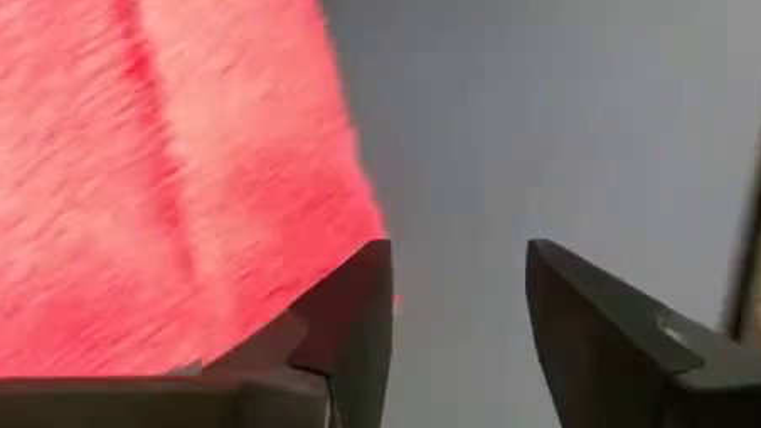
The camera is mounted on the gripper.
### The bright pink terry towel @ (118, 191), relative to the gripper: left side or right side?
Left, no doubt.

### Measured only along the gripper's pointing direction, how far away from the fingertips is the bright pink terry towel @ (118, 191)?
The bright pink terry towel @ (118, 191) is 0.018 meters ahead.

